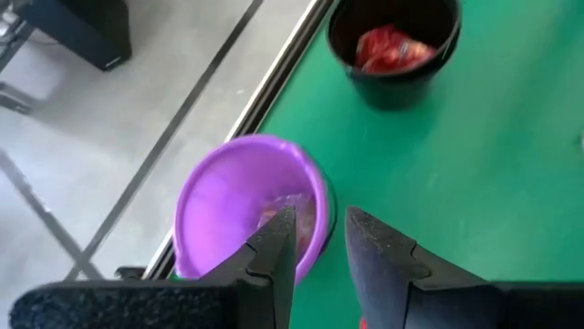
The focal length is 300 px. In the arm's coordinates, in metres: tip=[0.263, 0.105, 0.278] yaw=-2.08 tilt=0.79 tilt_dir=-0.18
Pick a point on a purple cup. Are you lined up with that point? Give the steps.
Purple cup: pixel (258, 169)
Where the gripper would land, going straight down: (377, 266)
Gap right in the image ≈ -0.124 m
Gap up in the image ≈ 0.113 m
Image right, in the arm's axes = (cos(yaw), sin(yaw)) = (cos(-2.08), sin(-2.08)) = (-0.487, -0.873)
Image up, in the arm's axes = (-sin(yaw), cos(yaw)) = (0.873, -0.487)
Move = gap right * image right + gap up * image up = -0.124 * (-0.487, -0.873) + 0.113 * (0.873, -0.487) = (0.159, 0.053) m
Target = tip + move = (0.263, 0.105) + (0.159, 0.053) = (0.422, 0.158) m
Length of the move = sqrt(0.159^2 + 0.053^2) = 0.168 m
Lined up (within 0.02 m)? 0.168 >= 0.02, so no
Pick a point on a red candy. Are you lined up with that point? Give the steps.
Red candy: pixel (388, 50)
Where the gripper would land, going straight down: (377, 266)
Gap right in the image ≈ 0.048 m
Gap up in the image ≈ 0.269 m
Image right, in the arm's axes = (cos(yaw), sin(yaw)) = (cos(-2.08), sin(-2.08)) = (-0.487, -0.873)
Image up, in the arm's axes = (-sin(yaw), cos(yaw)) = (0.873, -0.487)
Move = gap right * image right + gap up * image up = 0.048 * (-0.487, -0.873) + 0.269 * (0.873, -0.487) = (0.211, -0.173) m
Target = tip + move = (0.263, 0.105) + (0.211, -0.173) = (0.474, -0.068) m
Length of the move = sqrt(0.211^2 + (-0.173)^2) = 0.273 m
Lined up (within 0.02 m)? 0.273 >= 0.02, so no
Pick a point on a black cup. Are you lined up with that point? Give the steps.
Black cup: pixel (426, 18)
Where the gripper would land, going straight down: (377, 266)
Gap right in the image ≈ 0.099 m
Gap up in the image ≈ 0.292 m
Image right, in the arm's axes = (cos(yaw), sin(yaw)) = (cos(-2.08), sin(-2.08)) = (-0.487, -0.873)
Image up, in the arm's axes = (-sin(yaw), cos(yaw)) = (0.873, -0.487)
Move = gap right * image right + gap up * image up = 0.099 * (-0.487, -0.873) + 0.292 * (0.873, -0.487) = (0.207, -0.229) m
Target = tip + move = (0.263, 0.105) + (0.207, -0.229) = (0.470, -0.124) m
Length of the move = sqrt(0.207^2 + (-0.229)^2) = 0.309 m
Lined up (within 0.02 m)? 0.309 >= 0.02, so no
